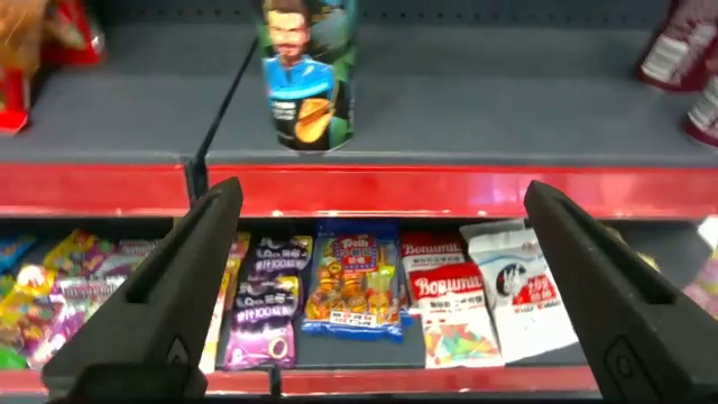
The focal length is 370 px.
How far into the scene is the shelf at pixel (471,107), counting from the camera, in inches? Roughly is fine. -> 13 inches
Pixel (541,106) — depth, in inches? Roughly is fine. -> 13 inches
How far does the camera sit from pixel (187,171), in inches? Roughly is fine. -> 11 inches
